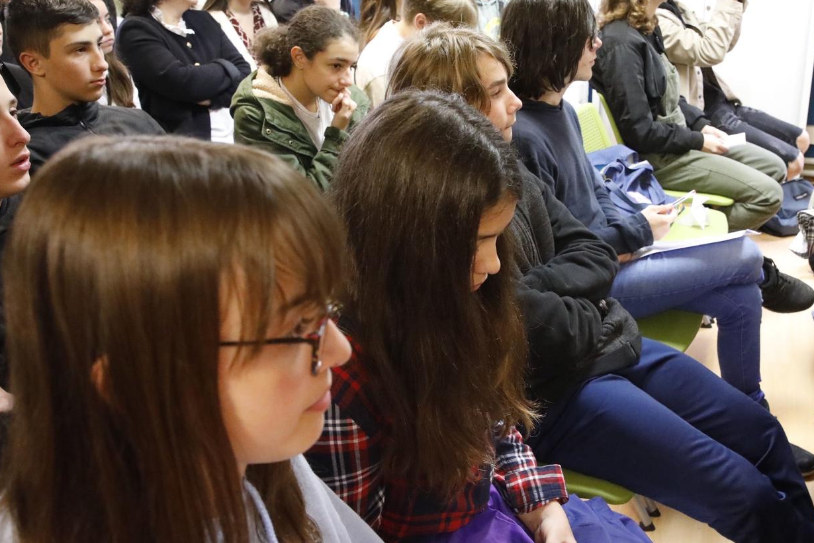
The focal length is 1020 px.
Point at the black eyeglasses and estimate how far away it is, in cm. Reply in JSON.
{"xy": [306, 338], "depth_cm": 83.4}
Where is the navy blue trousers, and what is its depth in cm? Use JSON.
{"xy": [697, 462], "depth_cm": 157.5}
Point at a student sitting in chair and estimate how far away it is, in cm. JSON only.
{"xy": [644, 383], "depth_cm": 177.9}
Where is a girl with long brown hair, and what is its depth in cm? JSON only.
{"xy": [472, 413], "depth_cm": 125.4}
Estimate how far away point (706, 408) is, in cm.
176.3
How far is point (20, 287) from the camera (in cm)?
77.2
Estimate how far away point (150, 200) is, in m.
0.771
